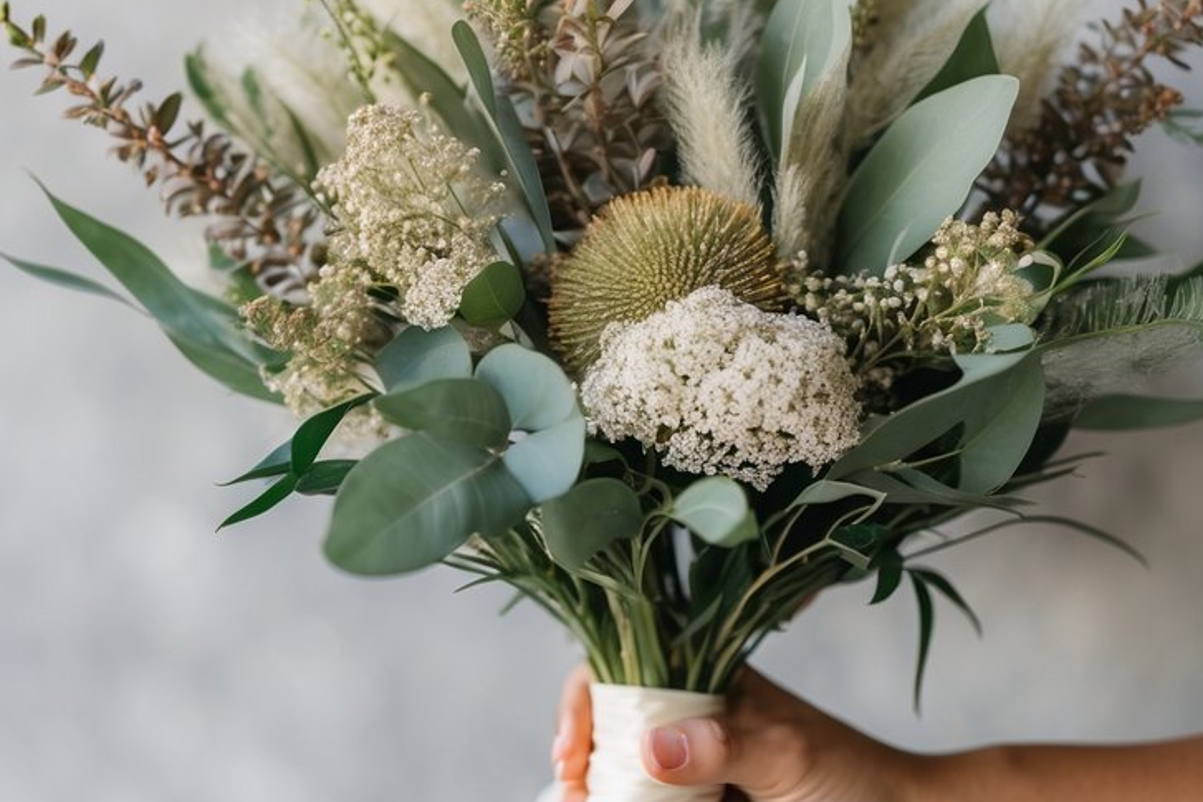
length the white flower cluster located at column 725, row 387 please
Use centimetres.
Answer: I'd put the white flower cluster located at column 725, row 387 at 7.7 cm.
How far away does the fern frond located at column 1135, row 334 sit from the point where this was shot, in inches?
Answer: Close to 25.3 in.
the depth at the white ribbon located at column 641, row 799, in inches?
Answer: The white ribbon located at column 641, row 799 sits about 28.2 in away.
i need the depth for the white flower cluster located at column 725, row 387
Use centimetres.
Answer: It's 59.2 cm away.
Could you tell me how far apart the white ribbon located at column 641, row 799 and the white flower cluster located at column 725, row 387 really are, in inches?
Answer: I get 7.5 in.
